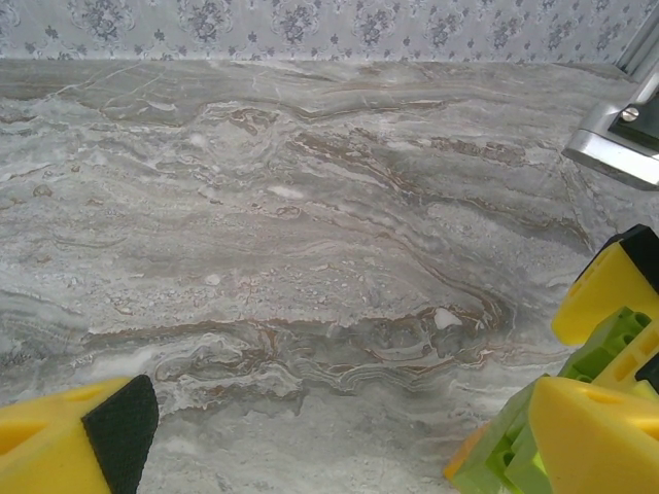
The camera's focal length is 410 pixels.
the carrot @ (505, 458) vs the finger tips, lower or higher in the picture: lower
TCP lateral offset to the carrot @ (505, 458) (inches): right 2.5
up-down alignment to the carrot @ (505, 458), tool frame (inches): down 2.6
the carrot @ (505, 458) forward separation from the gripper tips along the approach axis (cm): 3.5
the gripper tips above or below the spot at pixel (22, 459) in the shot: above
